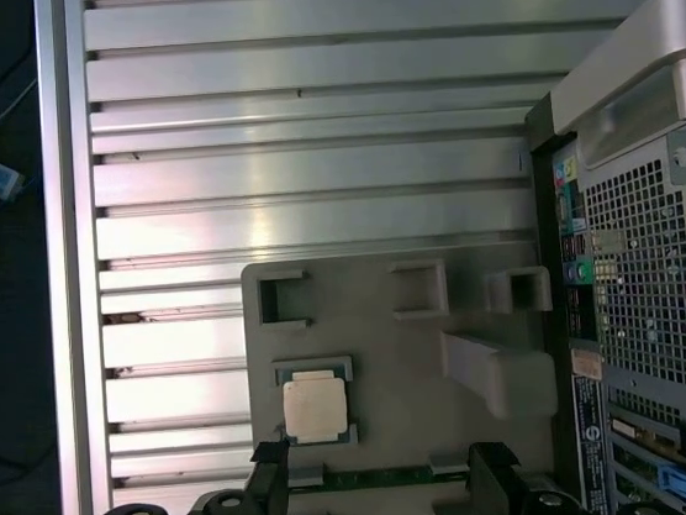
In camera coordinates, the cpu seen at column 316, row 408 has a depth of 33.4 cm.
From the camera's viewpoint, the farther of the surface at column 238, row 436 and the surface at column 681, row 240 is the surface at column 238, row 436.
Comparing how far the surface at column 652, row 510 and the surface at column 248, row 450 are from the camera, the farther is the surface at column 248, row 450.
